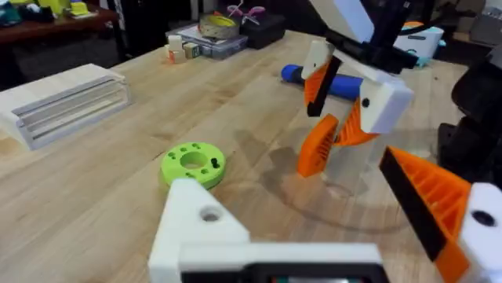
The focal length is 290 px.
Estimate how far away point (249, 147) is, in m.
0.458
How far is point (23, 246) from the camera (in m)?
0.306
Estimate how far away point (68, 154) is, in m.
0.425
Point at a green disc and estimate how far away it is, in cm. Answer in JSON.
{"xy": [194, 159], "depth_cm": 41.8}
